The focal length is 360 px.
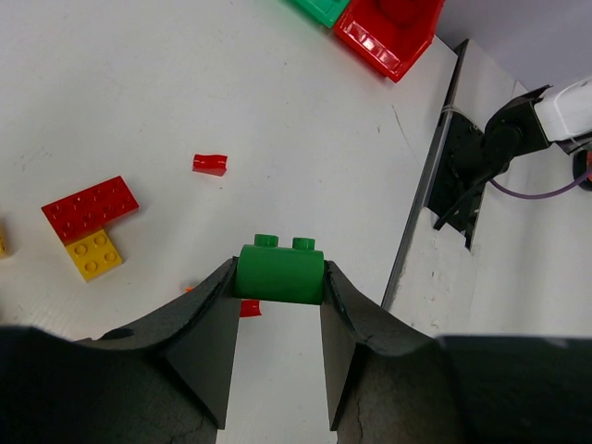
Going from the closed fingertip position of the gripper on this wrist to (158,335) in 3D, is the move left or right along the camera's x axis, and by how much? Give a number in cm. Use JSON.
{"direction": "left", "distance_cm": 2.1}

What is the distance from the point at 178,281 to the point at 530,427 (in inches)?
13.38

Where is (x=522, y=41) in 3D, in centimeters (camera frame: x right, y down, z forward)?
(41.2, -33.2, 64.8)

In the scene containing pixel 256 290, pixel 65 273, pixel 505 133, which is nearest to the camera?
pixel 256 290

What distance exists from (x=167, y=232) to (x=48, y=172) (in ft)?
0.372

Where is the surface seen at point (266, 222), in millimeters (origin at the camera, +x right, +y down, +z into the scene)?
(-31, -2, 399)

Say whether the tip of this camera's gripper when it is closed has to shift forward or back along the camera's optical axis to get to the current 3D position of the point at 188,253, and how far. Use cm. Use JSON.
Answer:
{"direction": "forward", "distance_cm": 20.3}

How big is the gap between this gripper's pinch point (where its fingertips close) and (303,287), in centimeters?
2.4

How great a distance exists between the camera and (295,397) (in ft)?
1.194

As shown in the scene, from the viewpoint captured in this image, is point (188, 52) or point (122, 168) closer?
point (122, 168)

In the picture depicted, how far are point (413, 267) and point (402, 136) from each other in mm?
196

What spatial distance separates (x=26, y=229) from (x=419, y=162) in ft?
1.579

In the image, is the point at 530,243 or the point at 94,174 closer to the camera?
the point at 94,174

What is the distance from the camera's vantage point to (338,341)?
0.285 ft

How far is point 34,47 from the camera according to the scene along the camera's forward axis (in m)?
0.336

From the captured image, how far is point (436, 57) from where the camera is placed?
62.2 cm

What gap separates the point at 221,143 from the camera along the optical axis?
0.398 m

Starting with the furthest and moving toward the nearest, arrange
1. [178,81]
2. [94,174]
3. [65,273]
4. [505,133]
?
[505,133] → [178,81] → [94,174] → [65,273]

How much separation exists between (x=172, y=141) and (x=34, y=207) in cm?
13.7

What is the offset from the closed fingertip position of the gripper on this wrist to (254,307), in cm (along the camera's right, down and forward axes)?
(-3.2, 6.1, 19.3)

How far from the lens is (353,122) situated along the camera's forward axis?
49.6 cm

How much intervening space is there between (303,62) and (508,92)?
0.449 metres

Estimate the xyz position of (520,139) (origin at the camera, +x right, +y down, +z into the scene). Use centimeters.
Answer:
(27.6, -10.4, 43.9)

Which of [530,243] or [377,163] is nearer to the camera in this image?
[377,163]

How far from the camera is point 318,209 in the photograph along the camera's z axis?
0.434 m

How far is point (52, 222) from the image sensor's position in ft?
0.905

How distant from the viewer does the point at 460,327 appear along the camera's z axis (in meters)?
0.496
